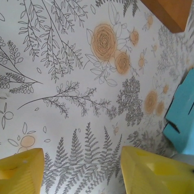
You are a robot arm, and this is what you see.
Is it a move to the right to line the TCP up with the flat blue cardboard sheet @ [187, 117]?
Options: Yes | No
Yes
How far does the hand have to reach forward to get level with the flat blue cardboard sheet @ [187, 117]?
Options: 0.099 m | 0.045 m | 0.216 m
0.216 m
